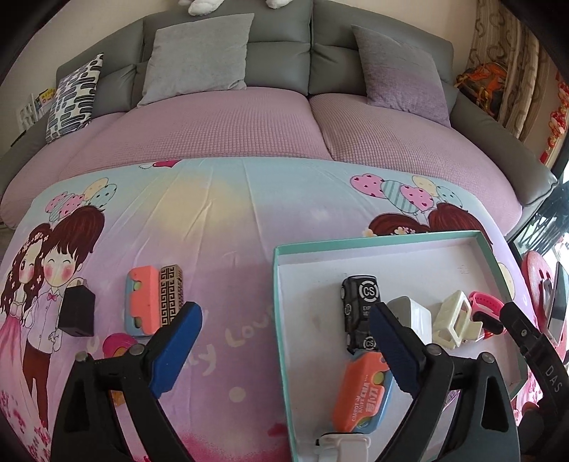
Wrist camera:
camera range to pixel (231, 180):
288 mm
camera range to pixel (260, 429):
126 mm
camera range to pixel (277, 354):
166 mm
camera range to pixel (335, 218):
254 mm
camera range to pixel (105, 327):
159 mm
